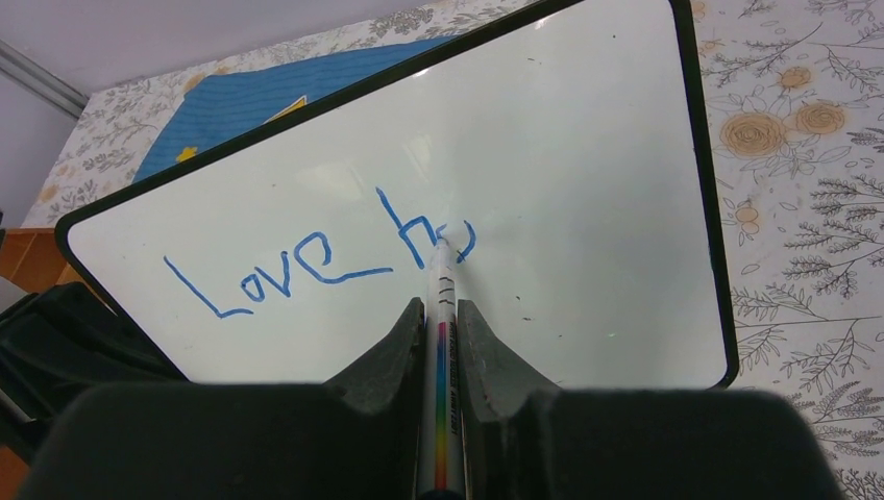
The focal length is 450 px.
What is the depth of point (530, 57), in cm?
16.4
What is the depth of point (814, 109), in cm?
31.0
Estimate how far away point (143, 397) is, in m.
0.033
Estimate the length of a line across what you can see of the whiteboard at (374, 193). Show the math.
Real size ≈ 27.2 cm
Edge pixels: (115, 193), (714, 193)
Size in the image = 714 - 115 = 599 px
